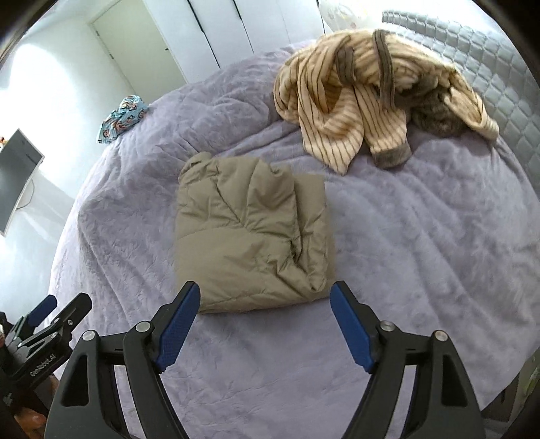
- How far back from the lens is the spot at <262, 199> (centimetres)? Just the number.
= 29.9
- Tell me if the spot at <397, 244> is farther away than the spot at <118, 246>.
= No.
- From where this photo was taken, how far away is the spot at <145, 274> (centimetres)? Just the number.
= 40.2
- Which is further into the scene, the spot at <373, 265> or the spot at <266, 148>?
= spot at <266, 148>
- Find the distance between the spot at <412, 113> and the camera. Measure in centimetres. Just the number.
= 40.5
